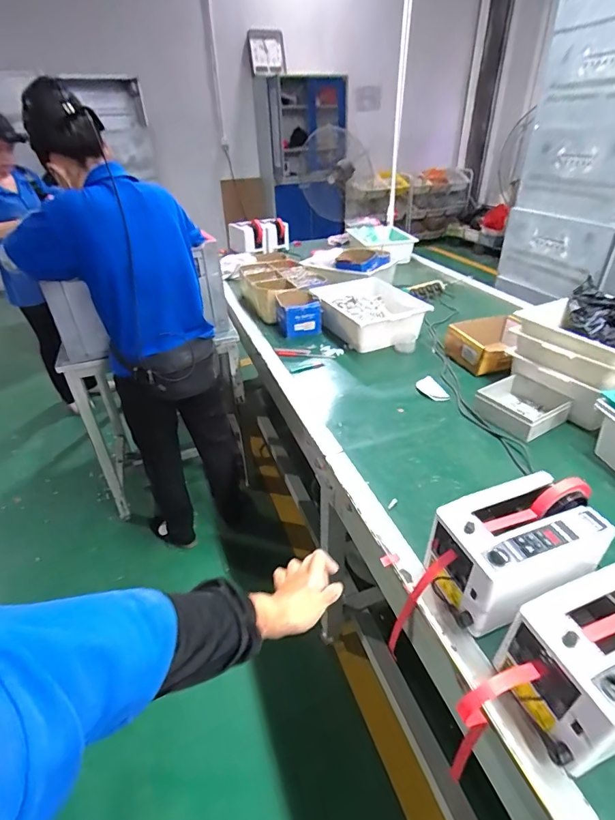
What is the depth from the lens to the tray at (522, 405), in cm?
103.6
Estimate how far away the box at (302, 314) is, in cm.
151.3
